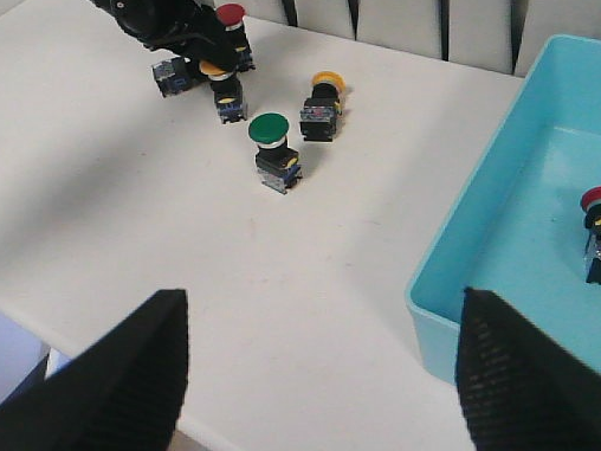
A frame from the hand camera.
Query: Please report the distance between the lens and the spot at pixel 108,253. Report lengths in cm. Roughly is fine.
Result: 57cm
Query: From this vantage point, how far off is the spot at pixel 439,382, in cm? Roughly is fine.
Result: 44cm
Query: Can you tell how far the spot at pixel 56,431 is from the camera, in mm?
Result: 69mm
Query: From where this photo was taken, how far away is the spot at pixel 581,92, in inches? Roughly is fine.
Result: 21in
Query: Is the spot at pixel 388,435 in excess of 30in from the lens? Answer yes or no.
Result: No
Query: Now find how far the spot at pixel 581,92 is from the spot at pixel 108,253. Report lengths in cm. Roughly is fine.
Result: 47cm
